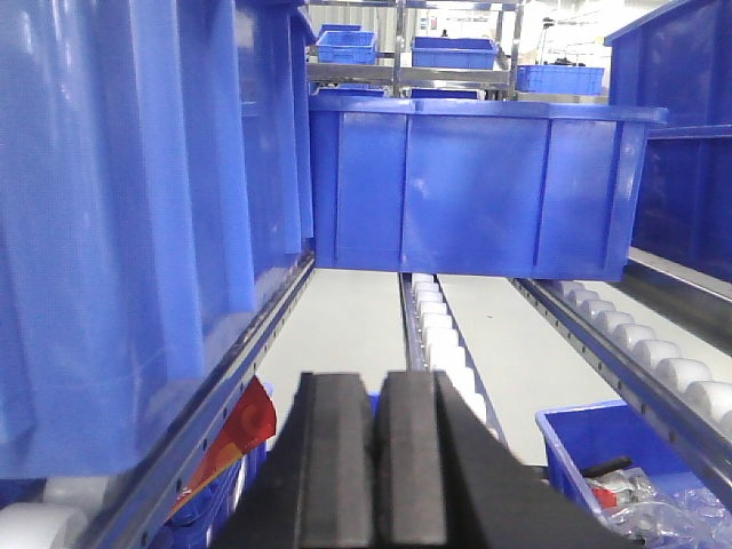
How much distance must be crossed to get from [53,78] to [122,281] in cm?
6.5

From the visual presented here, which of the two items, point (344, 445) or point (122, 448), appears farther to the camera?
point (122, 448)

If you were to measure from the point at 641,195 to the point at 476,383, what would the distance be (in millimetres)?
428

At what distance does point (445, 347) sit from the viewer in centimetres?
49.4

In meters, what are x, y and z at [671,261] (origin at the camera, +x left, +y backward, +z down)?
(-0.341, -0.637, 0.007)

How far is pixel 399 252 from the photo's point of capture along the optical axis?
0.594 metres

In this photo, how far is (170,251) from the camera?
208mm

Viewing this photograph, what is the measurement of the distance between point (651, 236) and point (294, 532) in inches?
28.68

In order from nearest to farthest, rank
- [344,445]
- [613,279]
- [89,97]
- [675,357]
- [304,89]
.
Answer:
[344,445]
[89,97]
[675,357]
[304,89]
[613,279]

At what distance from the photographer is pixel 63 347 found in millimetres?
183

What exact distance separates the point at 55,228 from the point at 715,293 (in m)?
0.589

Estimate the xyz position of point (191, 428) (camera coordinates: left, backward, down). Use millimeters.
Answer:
(88, -289, 88)

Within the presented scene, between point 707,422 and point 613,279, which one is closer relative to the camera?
point 707,422

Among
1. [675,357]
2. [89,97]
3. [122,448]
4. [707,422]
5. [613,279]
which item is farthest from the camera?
[613,279]

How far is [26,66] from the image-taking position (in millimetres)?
161

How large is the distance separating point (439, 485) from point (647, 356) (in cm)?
37.9

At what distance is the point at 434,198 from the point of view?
1.883 feet

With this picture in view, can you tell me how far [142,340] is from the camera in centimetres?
20.4

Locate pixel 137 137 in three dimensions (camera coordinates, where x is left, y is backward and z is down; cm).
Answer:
(7.5, -18.9, -3.9)

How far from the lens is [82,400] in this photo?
0.619 feet

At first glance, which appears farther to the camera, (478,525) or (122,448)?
(122,448)

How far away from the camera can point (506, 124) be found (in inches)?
21.23

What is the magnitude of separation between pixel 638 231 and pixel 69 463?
708 mm
